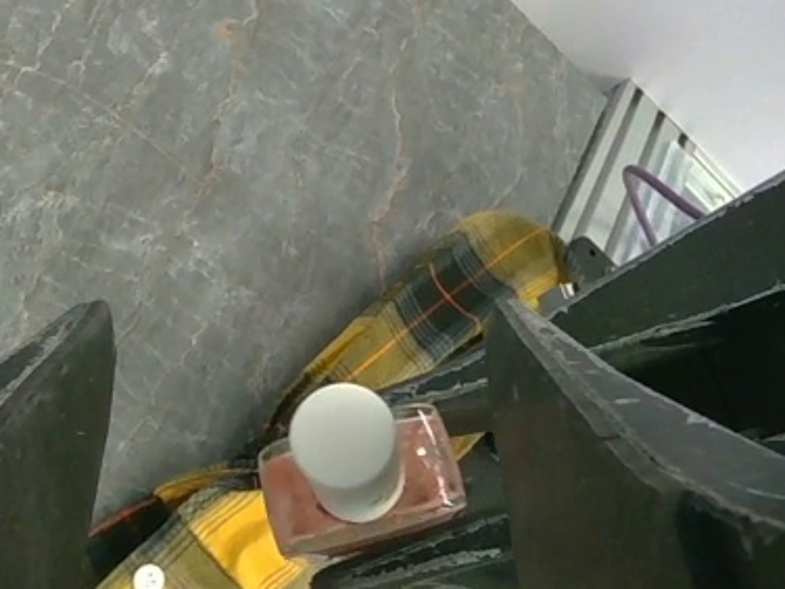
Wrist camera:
The width across the white cap at (345, 422) works out to 17 millimeters.
Seen from the camera, the small polish bottle at (362, 481) lies at a depth of 146 millimeters.
The range from the camera to the white cap at (345, 422) is 143 millimeters.
